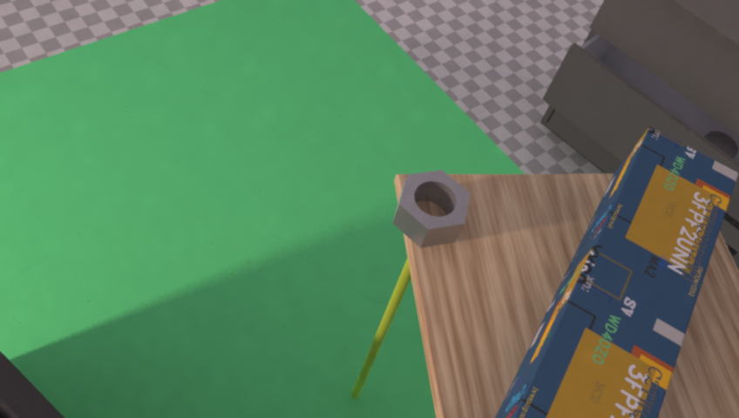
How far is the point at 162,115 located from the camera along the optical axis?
71.1 centimetres

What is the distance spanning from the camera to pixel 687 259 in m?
0.304

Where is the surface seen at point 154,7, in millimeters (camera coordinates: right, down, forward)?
(-519, -487, 1677)

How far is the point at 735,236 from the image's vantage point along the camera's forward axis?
4.223ft

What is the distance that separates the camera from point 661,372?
0.271 meters

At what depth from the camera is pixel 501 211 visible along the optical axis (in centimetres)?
35.6

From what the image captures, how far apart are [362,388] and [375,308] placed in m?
0.086

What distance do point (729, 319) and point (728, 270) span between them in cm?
2.9

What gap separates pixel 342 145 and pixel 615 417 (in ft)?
1.660

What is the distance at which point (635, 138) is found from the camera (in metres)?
1.332

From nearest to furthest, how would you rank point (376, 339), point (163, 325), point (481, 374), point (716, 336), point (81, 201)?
point (481, 374), point (716, 336), point (376, 339), point (163, 325), point (81, 201)

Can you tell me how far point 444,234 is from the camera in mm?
330

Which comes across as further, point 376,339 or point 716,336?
point 376,339

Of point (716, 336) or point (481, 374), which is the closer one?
point (481, 374)

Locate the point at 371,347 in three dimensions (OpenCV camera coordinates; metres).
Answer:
(0.002, 0.099, 0.494)

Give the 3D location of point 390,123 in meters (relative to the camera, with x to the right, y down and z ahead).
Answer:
(0.023, -0.094, 0.756)

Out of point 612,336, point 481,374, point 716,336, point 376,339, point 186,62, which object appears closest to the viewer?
point 612,336

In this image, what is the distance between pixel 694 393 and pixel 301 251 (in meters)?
0.396

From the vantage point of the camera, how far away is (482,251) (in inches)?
13.37

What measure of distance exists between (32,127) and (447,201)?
1.643ft

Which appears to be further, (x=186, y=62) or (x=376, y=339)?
(x=186, y=62)

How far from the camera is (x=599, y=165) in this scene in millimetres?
1594

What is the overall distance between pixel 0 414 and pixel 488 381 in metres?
0.404
